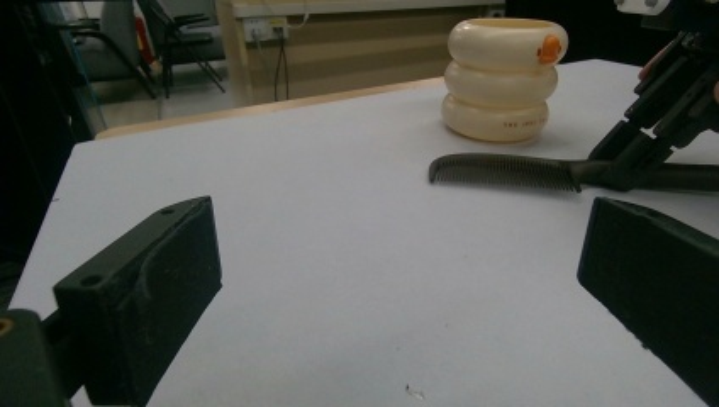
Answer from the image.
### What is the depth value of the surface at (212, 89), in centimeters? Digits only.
317.7

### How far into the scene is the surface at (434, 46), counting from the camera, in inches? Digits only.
70.4

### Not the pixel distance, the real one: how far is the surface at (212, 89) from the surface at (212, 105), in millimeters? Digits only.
499

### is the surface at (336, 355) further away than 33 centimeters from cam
no

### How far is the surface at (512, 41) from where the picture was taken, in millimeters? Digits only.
300

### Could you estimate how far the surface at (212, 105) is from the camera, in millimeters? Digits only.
2778

